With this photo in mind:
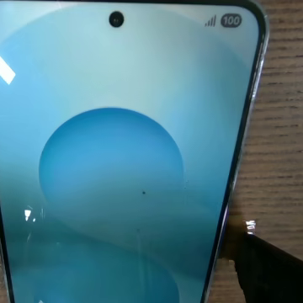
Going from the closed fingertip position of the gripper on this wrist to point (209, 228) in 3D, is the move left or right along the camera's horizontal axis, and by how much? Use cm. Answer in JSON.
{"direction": "right", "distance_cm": 3.5}

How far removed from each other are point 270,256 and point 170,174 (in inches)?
1.45

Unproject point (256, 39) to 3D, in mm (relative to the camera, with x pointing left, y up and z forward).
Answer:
(-26, 29, 75)

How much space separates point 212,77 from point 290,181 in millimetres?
48

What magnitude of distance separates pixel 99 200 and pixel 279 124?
6.0 cm

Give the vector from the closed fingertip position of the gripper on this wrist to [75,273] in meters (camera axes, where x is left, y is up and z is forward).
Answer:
(0.010, -0.009, -0.001)

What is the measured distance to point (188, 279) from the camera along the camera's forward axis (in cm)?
10.0

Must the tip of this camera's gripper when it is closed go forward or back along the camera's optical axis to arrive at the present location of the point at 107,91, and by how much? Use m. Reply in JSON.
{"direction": "back", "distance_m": 0.022}

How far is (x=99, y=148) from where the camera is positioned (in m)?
0.077

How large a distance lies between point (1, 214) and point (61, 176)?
2.5 centimetres

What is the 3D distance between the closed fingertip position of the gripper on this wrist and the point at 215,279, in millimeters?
47

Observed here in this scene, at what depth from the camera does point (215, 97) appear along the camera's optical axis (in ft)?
0.256

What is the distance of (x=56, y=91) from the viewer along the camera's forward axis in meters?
0.070

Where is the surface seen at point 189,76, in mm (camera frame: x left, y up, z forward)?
(-10, 20, 74)

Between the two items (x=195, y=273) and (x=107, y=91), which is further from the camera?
(x=195, y=273)

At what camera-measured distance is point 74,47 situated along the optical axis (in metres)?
0.067

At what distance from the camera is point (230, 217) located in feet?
0.329

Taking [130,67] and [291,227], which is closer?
[130,67]

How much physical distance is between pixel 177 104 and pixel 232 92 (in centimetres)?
1.5

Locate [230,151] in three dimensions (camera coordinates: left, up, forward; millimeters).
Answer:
(-23, 0, 85)

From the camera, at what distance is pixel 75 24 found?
0.214 feet

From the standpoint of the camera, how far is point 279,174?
0.320 feet

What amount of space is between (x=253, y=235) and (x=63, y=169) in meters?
0.066

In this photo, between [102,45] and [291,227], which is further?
[291,227]

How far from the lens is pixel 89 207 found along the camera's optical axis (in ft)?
0.275
